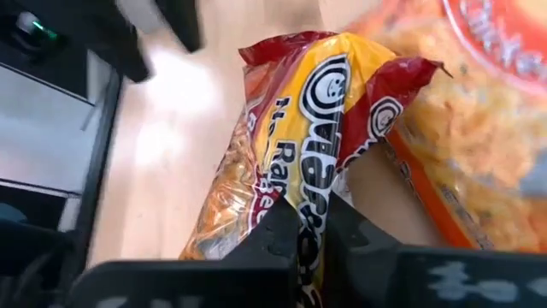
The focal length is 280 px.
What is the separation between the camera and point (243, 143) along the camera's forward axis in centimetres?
13.6

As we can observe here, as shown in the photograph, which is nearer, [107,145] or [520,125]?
[520,125]

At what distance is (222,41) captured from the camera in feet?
0.781

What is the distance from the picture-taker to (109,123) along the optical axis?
0.931 feet

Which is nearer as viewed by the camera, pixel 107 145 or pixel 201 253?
pixel 201 253

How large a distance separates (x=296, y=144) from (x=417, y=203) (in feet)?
0.238

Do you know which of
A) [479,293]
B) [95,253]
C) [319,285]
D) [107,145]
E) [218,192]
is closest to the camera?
[479,293]

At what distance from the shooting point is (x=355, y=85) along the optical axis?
0.089 m

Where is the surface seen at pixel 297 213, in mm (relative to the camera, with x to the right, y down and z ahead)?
(7, 17, 81)

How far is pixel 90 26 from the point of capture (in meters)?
0.091

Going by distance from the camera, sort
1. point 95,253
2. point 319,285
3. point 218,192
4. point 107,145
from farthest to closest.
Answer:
1. point 107,145
2. point 95,253
3. point 218,192
4. point 319,285

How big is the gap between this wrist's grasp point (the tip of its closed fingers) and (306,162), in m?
0.027

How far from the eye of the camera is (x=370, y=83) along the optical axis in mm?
88

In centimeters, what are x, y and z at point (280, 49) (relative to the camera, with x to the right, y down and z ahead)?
(0.4, -4.9, 12.8)

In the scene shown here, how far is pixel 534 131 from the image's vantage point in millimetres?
86

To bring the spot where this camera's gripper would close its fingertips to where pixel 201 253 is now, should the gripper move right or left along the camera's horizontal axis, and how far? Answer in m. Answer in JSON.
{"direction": "left", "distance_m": 0.043}

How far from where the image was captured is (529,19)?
9.2 centimetres

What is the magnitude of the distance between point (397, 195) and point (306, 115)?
0.229 ft

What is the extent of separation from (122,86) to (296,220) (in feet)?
0.985

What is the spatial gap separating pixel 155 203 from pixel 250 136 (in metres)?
0.139

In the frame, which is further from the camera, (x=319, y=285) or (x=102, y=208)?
(x=102, y=208)

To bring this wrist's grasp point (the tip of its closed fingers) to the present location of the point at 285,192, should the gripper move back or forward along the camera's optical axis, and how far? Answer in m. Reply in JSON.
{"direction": "back", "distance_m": 0.020}

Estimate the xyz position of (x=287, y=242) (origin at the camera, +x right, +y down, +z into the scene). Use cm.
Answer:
(0.3, 2.0, 6.3)

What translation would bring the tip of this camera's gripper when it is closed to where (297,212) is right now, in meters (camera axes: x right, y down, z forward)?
(-0.003, -0.002, -0.028)

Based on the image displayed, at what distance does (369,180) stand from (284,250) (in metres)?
0.092

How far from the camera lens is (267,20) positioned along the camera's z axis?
21.8 cm
